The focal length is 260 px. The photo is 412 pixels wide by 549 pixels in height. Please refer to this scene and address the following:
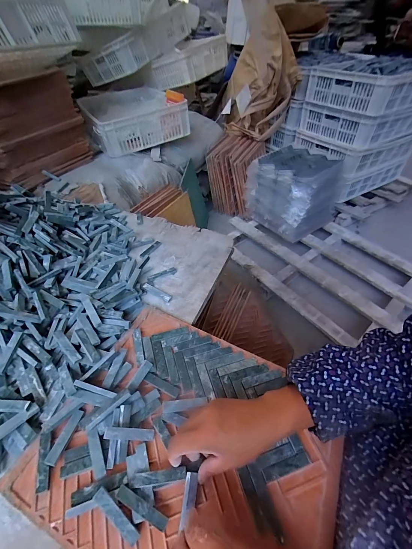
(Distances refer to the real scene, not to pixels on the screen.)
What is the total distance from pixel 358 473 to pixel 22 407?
42.3cm

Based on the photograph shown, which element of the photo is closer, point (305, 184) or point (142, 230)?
point (142, 230)

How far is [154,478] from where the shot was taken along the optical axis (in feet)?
1.002

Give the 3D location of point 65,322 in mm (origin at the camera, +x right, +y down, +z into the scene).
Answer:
(-243, 83, 452)

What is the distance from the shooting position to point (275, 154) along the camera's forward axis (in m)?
1.261

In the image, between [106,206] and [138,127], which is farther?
[138,127]

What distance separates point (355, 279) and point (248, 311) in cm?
56.7

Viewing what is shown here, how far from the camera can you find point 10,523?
290 mm

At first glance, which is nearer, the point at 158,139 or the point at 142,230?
the point at 142,230

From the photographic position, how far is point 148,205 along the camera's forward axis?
98.7 cm

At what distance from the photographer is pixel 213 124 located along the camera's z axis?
1659mm

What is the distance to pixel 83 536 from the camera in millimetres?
281

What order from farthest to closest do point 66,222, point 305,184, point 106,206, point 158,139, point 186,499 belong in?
point 158,139 → point 305,184 → point 106,206 → point 66,222 → point 186,499

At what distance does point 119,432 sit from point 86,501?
2.80 inches

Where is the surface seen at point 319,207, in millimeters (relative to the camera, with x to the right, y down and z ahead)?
(505, -296, 1164)

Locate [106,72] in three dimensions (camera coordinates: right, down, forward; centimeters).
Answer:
(-49.1, -99.9, 129.8)

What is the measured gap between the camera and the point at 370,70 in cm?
111.9

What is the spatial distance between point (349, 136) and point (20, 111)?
1.377 meters

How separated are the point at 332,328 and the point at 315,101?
1265 mm

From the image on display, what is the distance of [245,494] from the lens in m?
0.312

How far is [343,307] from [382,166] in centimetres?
97.2

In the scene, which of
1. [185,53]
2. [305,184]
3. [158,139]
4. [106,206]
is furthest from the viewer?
[185,53]

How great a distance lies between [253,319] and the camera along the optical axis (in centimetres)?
78.3
